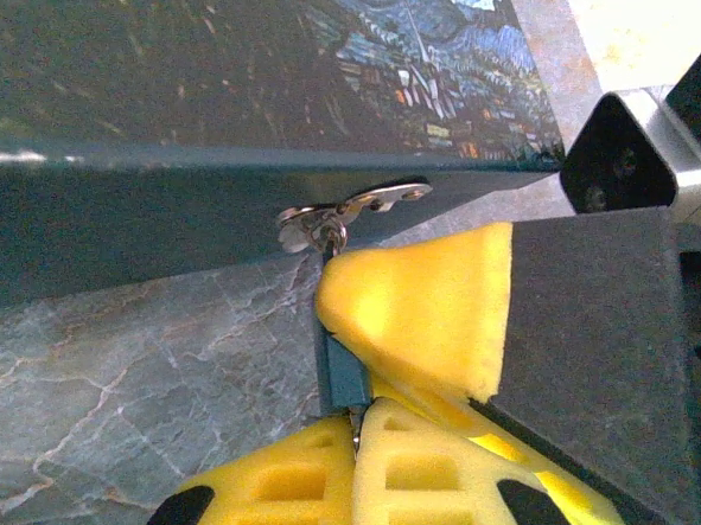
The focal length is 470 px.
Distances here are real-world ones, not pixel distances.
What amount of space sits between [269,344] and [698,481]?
10.5 cm

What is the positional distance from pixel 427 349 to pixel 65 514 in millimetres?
82

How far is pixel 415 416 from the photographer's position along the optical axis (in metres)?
0.080

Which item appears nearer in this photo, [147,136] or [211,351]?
[147,136]

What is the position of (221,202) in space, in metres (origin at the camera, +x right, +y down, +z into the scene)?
(-0.021, -0.010, 0.076)

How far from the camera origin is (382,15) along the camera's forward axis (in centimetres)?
9.5

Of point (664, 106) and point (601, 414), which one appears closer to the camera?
point (601, 414)

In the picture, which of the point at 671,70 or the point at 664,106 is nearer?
the point at 664,106

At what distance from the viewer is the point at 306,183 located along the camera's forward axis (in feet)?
0.258

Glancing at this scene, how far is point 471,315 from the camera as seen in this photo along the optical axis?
79mm

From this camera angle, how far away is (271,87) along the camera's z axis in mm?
70

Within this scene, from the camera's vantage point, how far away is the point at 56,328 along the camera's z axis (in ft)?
0.339

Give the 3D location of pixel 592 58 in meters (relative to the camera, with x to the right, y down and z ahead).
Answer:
(0.332, -0.280, 0.632)

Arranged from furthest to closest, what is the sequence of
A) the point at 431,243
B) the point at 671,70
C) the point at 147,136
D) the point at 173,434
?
the point at 671,70 → the point at 173,434 → the point at 431,243 → the point at 147,136

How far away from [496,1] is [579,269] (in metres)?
0.100

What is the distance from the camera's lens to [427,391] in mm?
82

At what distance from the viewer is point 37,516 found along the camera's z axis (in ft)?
0.302

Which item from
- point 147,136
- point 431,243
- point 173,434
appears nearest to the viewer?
point 147,136

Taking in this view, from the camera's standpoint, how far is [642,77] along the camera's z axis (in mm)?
596

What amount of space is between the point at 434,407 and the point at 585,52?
0.637m

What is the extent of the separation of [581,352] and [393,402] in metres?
0.034

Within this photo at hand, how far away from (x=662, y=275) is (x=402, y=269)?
0.149ft

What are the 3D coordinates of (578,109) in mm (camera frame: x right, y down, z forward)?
(232, -156, 470)
